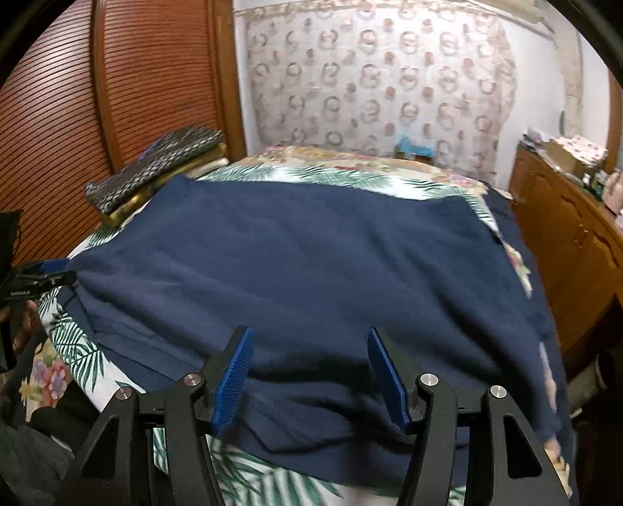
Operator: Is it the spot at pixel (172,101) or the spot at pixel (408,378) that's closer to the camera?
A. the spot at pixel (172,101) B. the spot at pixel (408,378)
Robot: B
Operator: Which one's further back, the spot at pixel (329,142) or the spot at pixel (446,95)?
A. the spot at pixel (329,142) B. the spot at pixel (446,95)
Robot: A
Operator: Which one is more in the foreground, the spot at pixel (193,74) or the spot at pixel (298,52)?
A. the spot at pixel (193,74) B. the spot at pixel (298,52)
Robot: A
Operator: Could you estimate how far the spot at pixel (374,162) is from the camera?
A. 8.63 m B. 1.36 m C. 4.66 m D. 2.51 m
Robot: B
